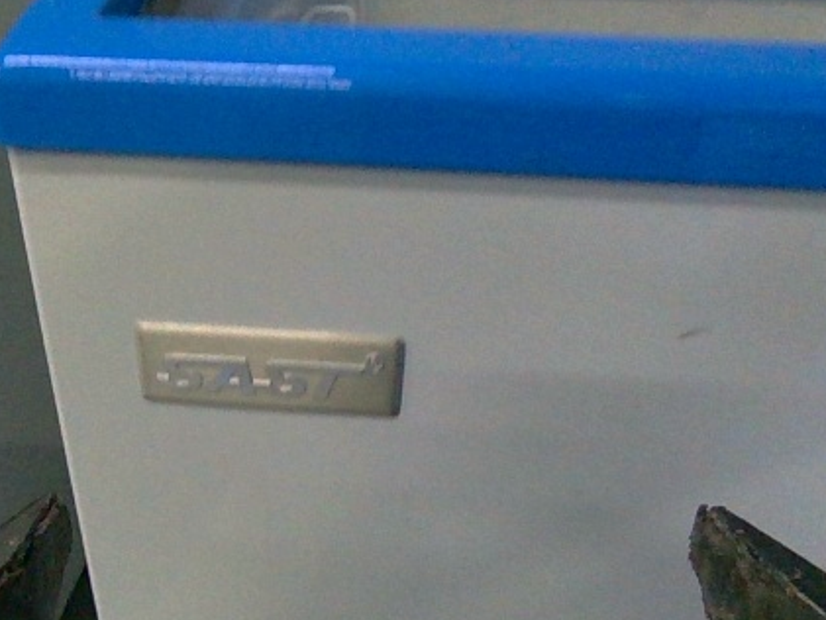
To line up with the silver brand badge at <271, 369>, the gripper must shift left.
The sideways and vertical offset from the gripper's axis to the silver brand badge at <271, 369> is 0.02 m to the left and 0.05 m down.
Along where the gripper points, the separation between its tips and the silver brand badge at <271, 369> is 0.12 m.
